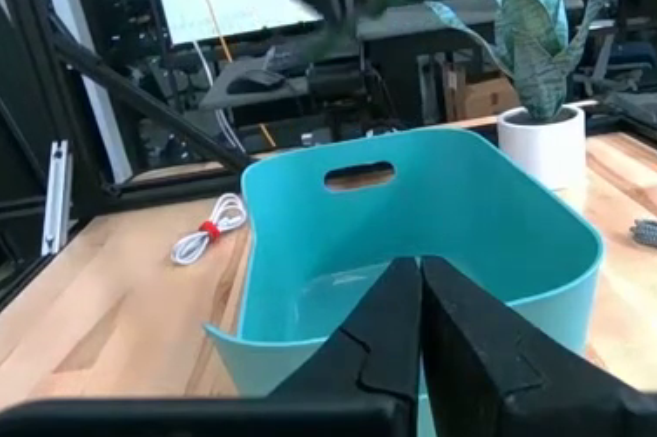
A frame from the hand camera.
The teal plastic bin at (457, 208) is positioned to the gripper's right.
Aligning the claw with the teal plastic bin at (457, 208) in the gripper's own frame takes 59 mm right and 120 mm down.
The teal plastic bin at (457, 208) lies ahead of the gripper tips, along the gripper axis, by 315 mm.
